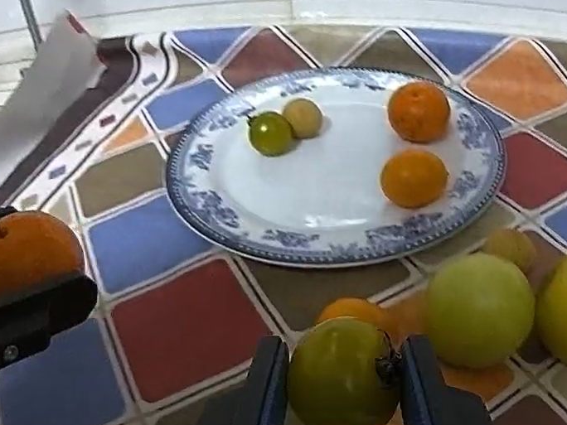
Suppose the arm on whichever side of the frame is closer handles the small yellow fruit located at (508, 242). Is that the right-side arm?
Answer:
yes
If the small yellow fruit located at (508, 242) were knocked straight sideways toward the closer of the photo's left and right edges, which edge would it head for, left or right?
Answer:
right
